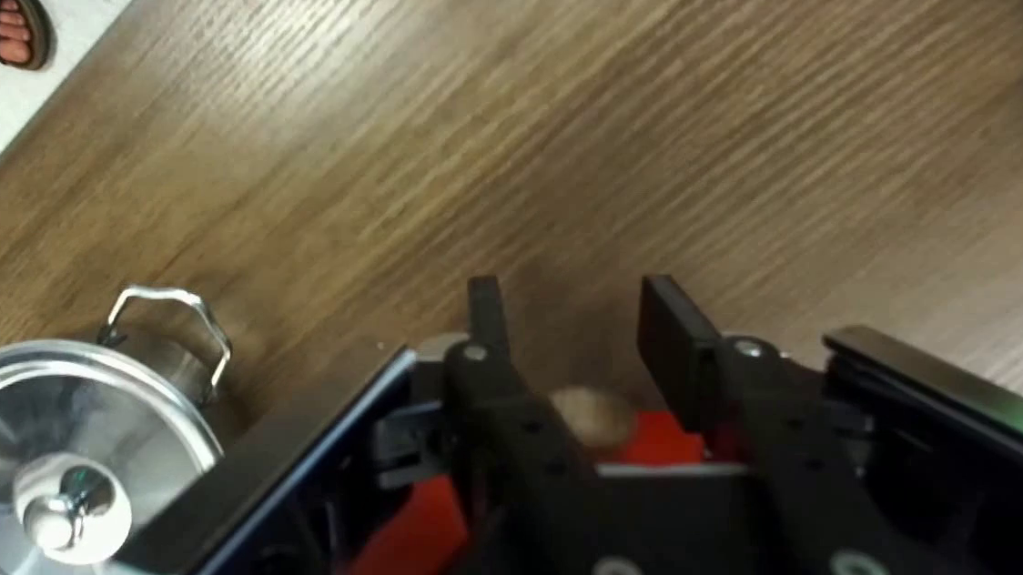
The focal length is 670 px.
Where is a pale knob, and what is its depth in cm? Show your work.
Location: (594, 416)
Edges: (576, 386), (623, 446)
Size in the image = sqrt((623 - 576)^2 + (446 - 386)^2) = 76 px
Physical size: about 2.5 cm
Depth = focal length * physical size / size in the image = 670 * 2.5 / 76 = 22.0 cm
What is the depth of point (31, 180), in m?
0.21
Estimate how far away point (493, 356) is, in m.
0.13
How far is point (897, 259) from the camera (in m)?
0.19
